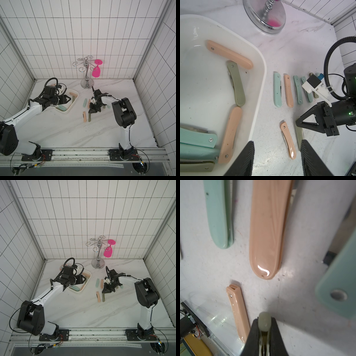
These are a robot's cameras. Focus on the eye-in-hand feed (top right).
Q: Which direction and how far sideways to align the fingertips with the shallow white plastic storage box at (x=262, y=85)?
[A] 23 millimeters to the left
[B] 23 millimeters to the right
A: A
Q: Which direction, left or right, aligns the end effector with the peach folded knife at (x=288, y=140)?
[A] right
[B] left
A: A
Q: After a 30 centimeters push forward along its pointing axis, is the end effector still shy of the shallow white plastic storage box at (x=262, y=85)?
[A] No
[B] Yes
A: A
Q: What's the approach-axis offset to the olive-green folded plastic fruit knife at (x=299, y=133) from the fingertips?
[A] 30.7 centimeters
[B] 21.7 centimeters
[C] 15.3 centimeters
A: C
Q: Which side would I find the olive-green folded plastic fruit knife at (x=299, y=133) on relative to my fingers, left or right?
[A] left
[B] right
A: B
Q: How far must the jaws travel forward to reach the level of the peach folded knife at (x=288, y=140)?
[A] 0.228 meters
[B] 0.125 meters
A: B
